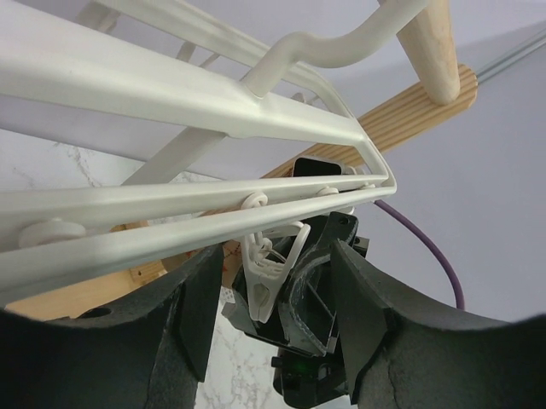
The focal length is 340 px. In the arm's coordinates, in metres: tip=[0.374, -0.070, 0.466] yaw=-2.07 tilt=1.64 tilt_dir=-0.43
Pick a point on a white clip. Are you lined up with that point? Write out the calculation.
White clip: at (266, 274)
Going straight down, the gripper lands at: (259, 255)
Error right in the image ≈ 0.005 m
Error up in the image ≈ -0.007 m
Image right, in the arm's axes = (cos(yaw), sin(yaw)) = (cos(-2.07), sin(-2.07)) = (-0.479, -0.878)
Image up, in the arm's axes = (-sin(yaw), cos(yaw)) = (0.878, -0.479)
Move = error right * image right + error up * image up = 0.005 * (-0.479, -0.878) + (-0.007) * (0.878, -0.479) = (-0.009, -0.001) m
New position = tip + move = (0.374, -0.070) + (-0.009, -0.001) = (0.365, -0.071) m
Distance to move = sqrt((-0.009)^2 + (-0.001)^2) = 0.009 m
Lined up (within 0.02 m)? 0.009 < 0.02, so yes
